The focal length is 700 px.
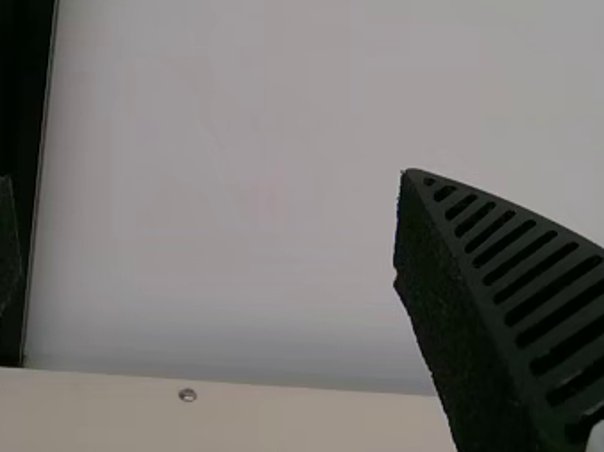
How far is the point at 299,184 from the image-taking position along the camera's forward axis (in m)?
0.585

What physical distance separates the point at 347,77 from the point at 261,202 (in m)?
0.125

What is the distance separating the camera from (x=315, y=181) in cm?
58.7

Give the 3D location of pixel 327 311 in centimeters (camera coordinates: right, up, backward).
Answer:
(2.2, -7.5, -62.8)

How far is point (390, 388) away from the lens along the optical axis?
2.180ft

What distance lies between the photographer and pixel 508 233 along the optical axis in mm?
108

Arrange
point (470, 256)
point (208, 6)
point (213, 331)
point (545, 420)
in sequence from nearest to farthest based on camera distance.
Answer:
point (545, 420) → point (470, 256) → point (208, 6) → point (213, 331)

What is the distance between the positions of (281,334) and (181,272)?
0.108 m

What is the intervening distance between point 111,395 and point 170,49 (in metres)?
0.267

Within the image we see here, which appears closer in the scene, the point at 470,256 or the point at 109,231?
the point at 470,256

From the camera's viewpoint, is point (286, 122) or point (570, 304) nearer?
point (570, 304)

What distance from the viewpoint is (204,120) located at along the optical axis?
21.76 inches

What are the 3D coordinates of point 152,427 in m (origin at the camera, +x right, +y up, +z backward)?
(-0.107, -0.143, -0.496)

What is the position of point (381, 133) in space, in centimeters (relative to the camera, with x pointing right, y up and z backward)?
(6.5, 7.8, -58.7)

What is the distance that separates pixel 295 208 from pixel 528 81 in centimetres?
22.4

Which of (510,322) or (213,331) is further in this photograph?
(213,331)

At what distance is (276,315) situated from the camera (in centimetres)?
61.9

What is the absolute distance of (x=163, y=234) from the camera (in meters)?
0.574

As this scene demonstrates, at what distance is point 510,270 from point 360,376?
56.8 cm

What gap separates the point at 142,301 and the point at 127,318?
0.020 m

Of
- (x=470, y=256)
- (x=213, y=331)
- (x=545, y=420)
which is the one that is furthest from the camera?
(x=213, y=331)

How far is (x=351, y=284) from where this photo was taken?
2.048 feet

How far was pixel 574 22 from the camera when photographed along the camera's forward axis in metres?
0.591
